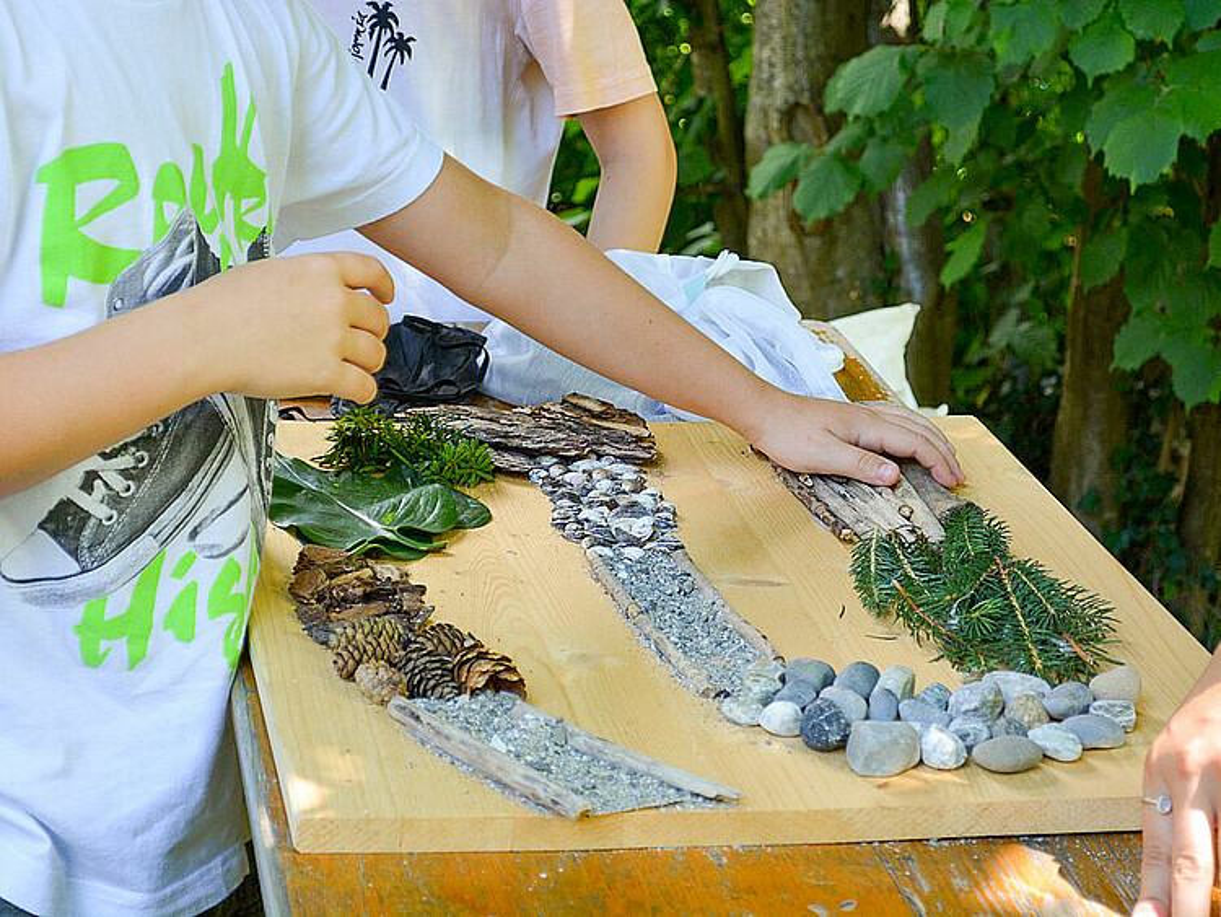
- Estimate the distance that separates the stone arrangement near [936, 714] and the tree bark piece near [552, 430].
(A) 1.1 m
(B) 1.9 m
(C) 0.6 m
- (C) 0.6 m
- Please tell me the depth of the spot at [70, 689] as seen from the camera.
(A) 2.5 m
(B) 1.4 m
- (B) 1.4 m
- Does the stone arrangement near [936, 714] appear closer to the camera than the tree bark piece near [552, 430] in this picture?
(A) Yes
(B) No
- (A) Yes
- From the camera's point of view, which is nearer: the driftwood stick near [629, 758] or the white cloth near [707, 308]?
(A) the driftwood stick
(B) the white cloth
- (A) the driftwood stick
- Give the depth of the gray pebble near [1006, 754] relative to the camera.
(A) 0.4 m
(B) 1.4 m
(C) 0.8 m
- (B) 1.4 m
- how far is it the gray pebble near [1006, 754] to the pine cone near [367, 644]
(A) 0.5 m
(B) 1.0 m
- (A) 0.5 m
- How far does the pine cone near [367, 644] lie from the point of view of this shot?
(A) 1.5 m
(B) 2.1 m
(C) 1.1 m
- (A) 1.5 m
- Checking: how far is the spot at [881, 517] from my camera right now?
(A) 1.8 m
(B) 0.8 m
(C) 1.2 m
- (A) 1.8 m
